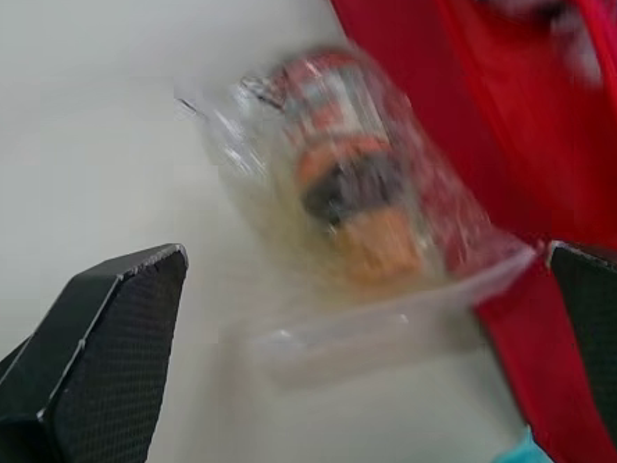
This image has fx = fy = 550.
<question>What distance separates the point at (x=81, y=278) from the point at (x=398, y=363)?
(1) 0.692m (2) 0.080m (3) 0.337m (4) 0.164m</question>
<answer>2</answer>
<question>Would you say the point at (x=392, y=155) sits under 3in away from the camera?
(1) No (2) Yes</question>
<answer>1</answer>
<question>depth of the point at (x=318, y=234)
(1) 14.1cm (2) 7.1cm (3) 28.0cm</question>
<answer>1</answer>
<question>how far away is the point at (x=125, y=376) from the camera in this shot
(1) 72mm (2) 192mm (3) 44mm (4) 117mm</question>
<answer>1</answer>
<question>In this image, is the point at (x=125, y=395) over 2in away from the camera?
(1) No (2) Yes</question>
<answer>2</answer>
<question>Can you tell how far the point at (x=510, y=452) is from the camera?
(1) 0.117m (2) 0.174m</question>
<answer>1</answer>
